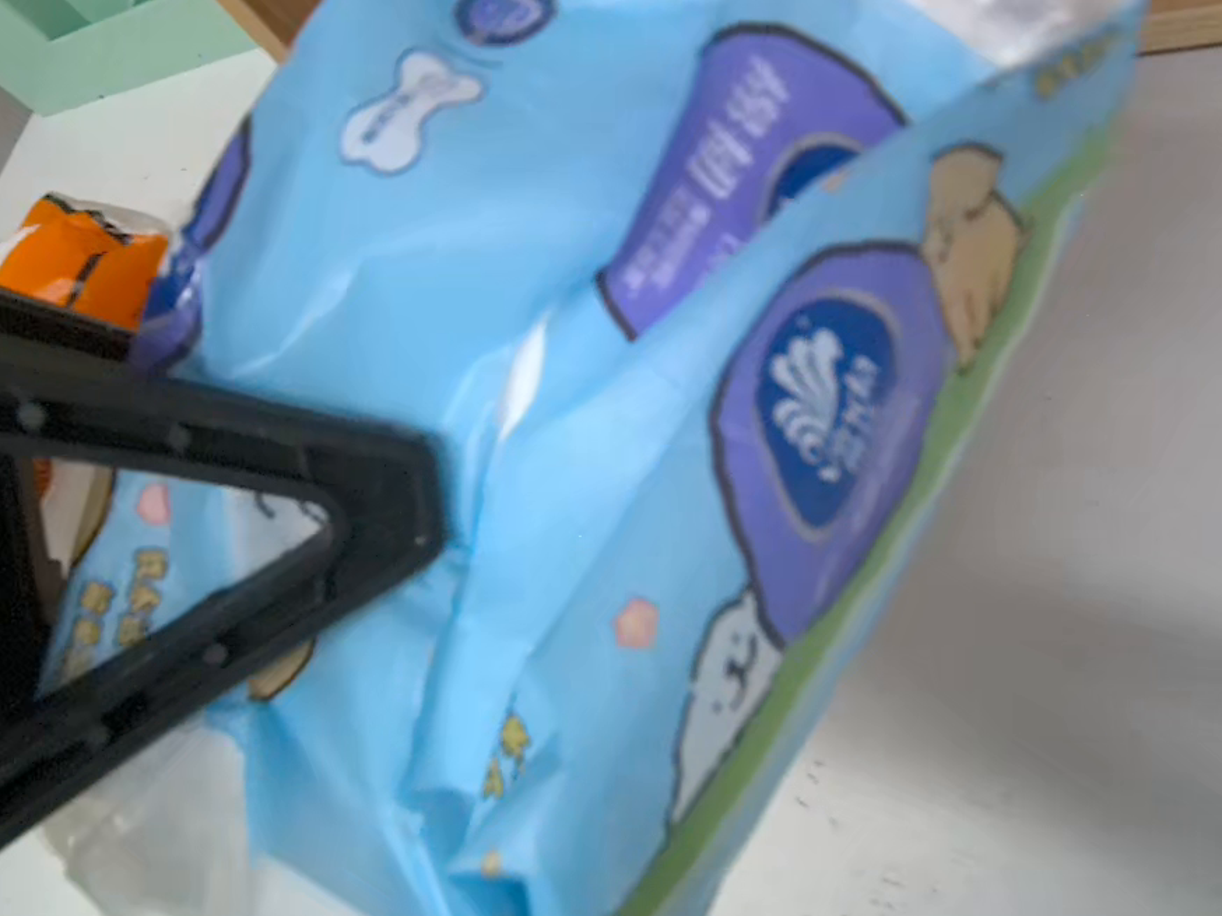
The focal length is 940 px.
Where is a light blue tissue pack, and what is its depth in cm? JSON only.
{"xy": [632, 214], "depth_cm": 10.8}
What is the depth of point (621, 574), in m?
0.09
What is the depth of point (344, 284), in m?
0.12
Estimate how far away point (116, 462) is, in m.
0.11
